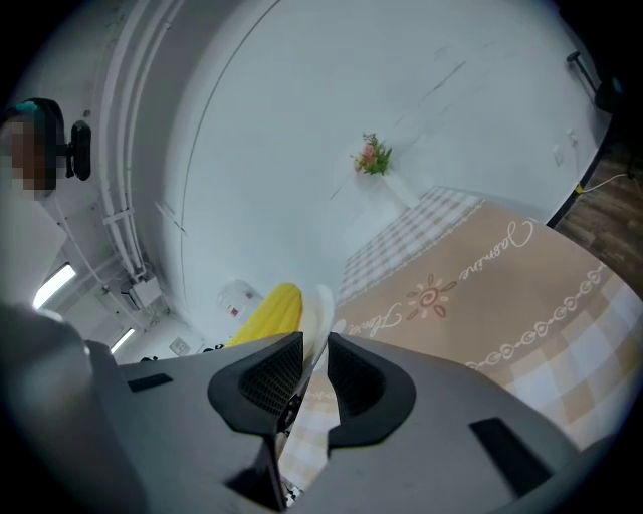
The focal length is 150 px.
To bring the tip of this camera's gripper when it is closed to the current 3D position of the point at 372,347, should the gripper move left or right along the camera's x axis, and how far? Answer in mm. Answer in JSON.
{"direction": "right", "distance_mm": 39}

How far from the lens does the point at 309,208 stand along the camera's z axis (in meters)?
0.806

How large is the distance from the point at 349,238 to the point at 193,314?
372.2 centimetres

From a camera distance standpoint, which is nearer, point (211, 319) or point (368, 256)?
point (368, 256)

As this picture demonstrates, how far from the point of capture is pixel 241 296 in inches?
51.73

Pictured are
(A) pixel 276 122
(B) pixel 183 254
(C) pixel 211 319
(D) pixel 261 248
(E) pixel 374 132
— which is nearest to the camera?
(E) pixel 374 132

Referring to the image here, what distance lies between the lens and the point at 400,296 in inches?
13.16

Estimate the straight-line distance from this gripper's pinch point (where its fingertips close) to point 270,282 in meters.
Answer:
1.192

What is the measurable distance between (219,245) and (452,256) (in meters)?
1.495

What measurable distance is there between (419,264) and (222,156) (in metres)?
1.188

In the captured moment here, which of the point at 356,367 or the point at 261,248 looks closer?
the point at 356,367

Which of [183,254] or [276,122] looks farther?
[183,254]

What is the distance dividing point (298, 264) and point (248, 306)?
0.711 meters

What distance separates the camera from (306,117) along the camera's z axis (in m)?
0.572

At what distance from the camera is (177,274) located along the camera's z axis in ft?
6.365

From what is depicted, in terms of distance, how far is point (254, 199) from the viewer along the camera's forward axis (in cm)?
87.6

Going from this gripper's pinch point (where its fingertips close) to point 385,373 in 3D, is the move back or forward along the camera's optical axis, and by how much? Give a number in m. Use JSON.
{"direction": "back", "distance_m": 0.052}

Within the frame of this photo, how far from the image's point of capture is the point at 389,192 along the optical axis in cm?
64.6

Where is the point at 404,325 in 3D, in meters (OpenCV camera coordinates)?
(0.171, 0.136, 0.265)

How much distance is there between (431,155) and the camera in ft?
1.644

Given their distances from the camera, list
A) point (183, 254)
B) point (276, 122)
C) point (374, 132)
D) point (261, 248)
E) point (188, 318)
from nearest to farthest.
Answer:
point (374, 132)
point (276, 122)
point (261, 248)
point (183, 254)
point (188, 318)

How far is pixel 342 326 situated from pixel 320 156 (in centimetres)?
73.4

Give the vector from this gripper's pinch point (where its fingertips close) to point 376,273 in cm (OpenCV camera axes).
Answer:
(20.7, 0.3, 40.1)

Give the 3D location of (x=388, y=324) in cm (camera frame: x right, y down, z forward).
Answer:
(15.4, 14.8, 30.3)

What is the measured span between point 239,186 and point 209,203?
37.4cm

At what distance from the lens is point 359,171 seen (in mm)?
615

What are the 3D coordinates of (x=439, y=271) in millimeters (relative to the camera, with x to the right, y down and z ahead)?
(262, 30, 279)
